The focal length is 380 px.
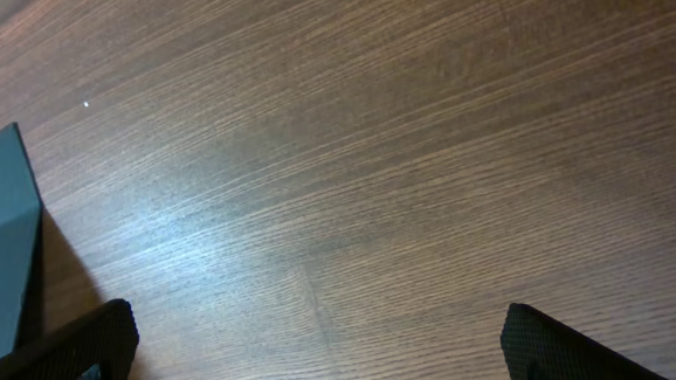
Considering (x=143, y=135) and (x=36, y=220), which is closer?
(x=143, y=135)

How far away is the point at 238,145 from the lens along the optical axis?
0.863 ft

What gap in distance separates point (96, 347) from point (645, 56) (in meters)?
0.268

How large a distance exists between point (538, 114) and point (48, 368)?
0.775 feet

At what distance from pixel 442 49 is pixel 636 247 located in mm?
152

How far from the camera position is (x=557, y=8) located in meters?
0.212

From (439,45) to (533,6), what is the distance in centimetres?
5.4

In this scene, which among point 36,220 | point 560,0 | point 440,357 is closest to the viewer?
point 560,0

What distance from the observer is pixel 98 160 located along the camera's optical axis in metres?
0.293

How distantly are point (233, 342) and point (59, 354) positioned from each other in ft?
0.732

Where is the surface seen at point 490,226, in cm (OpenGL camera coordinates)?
(8.9, -2.1, -22.7)

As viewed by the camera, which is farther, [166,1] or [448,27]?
[166,1]

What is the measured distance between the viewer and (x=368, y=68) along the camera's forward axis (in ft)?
0.782

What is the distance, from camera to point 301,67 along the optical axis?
0.249m

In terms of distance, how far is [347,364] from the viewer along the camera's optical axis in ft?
0.830

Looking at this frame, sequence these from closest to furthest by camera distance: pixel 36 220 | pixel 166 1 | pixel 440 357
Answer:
pixel 440 357 < pixel 166 1 < pixel 36 220

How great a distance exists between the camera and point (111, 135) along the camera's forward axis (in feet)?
0.947

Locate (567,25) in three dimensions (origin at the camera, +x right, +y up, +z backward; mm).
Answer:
(126, 91, -211)

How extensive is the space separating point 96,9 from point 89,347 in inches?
12.11

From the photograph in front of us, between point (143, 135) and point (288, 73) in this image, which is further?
point (143, 135)

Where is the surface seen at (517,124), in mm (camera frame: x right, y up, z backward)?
(102, 38, -220)

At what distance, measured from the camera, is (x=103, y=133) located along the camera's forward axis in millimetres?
291

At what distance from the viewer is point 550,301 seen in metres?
0.222
